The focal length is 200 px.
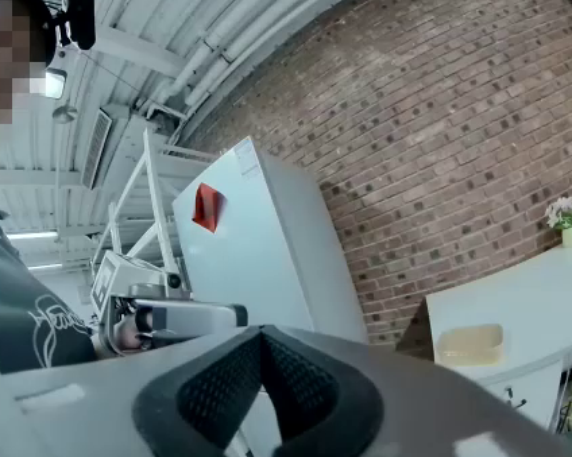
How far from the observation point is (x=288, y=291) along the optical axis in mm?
555

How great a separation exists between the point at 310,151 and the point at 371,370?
1.181 meters

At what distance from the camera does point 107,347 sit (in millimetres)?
139

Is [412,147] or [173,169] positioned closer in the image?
[412,147]

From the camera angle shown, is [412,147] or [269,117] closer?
[412,147]

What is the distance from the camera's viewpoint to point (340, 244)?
3.534 feet

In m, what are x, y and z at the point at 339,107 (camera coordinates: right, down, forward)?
(0.307, -0.667, 1.024)

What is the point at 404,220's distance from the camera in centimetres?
91.1

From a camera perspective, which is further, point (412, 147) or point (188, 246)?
point (412, 147)

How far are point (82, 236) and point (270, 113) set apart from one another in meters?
3.506

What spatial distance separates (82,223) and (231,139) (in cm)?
327.9

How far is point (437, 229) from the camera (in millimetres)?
832

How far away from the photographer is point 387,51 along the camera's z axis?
2.769ft

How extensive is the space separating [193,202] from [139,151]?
1.557 m

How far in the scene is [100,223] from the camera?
2.574 meters

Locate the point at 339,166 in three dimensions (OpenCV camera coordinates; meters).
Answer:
(0.288, -0.329, 1.056)

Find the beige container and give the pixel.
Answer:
(471, 345)

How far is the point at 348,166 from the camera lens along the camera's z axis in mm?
1032
